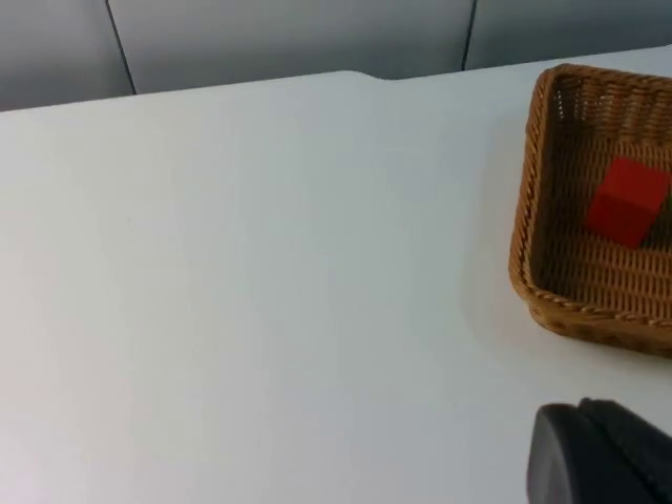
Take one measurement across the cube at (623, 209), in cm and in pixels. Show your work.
Real size ≈ 6.9 cm
Edges: (609, 241), (644, 165)
Apparent size = √((644 - 609)² + (241 - 165)²) = 84 px
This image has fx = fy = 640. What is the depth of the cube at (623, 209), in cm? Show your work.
Depth = focal length · real size / apparent size = 640 · 6.9 / 84 = 52.6 cm
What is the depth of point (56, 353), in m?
0.514
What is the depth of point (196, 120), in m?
0.680
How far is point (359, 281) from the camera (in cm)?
55.2
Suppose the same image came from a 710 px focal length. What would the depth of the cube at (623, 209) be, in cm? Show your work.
Depth = focal length · real size / apparent size = 710 · 6.9 / 84 = 58.3 cm
